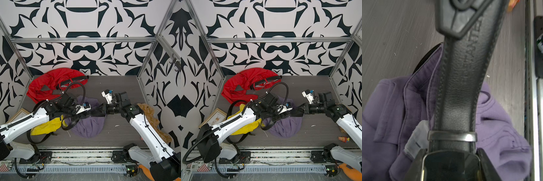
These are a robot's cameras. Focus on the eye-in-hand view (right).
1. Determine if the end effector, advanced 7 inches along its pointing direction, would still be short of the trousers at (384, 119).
no
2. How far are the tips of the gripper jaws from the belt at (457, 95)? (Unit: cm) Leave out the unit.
5.2
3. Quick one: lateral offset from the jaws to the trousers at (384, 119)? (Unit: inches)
5.0 left
